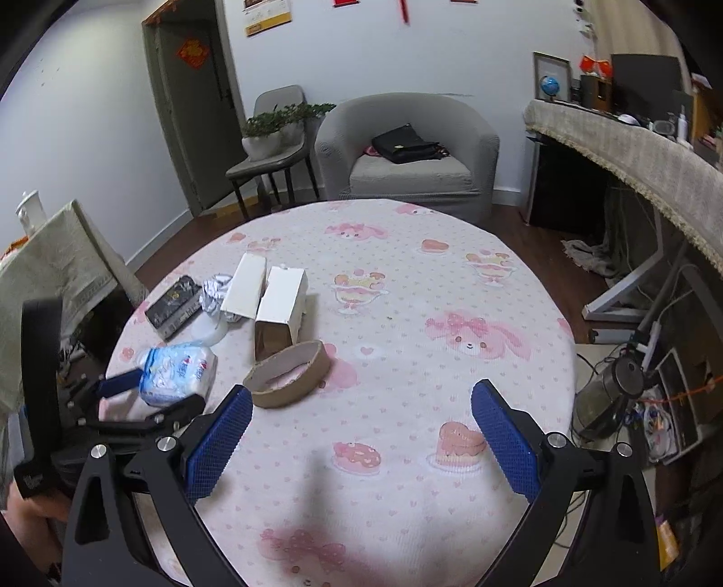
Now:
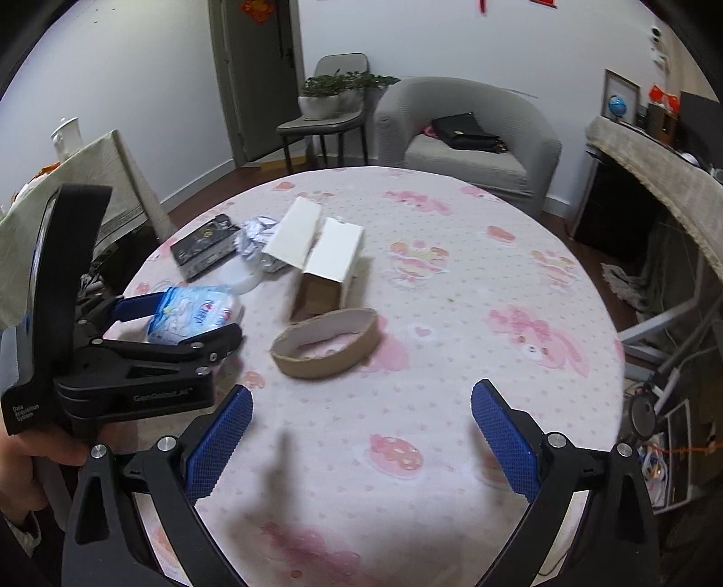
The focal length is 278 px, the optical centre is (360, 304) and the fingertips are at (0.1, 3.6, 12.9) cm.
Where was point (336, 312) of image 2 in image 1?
[289, 348]
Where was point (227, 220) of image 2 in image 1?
[190, 280]
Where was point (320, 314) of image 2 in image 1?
[277, 351]
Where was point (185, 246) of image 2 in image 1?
[157, 310]
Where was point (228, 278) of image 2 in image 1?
[199, 333]
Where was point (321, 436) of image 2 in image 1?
[295, 451]
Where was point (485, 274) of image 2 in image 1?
[421, 288]
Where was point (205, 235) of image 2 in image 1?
[173, 297]
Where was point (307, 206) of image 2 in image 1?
[252, 260]
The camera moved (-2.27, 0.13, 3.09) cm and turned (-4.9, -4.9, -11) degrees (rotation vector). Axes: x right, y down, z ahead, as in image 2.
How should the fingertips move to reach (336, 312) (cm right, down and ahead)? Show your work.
Same point in image 1: (289, 348)
Lens distortion: too large to triangulate
Depth ≈ 16.5 cm
Right of the camera = (x − centre x) × depth ÷ focal length = (336 − 360) × 16.5 ÷ 278 = -1.4 cm
Down from the camera = (y − centre y) × depth ÷ focal length = (312 − 304) × 16.5 ÷ 278 = 0.5 cm
Offset = (right, down, depth) − fingertips = (-1.4, 0.5, 16.5) − (0.1, 3.6, 12.9) = (-1.5, -3.1, 3.6) cm
Would closing now pinch that exact spot? no
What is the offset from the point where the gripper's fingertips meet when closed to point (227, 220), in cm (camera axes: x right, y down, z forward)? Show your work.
Same point in image 1: (190, 280)
Lens distortion: too large to triangulate
Depth ≈ 25.7 cm
Right of the camera ≈ -13.8 cm
Down from the camera ≈ -8.8 cm
Offset = (right, down, depth) − fingertips = (-13.8, -8.8, 25.7) − (0.1, 3.6, 12.9) = (-13.9, -12.4, 12.8) cm
Would closing now pinch that exact spot? no
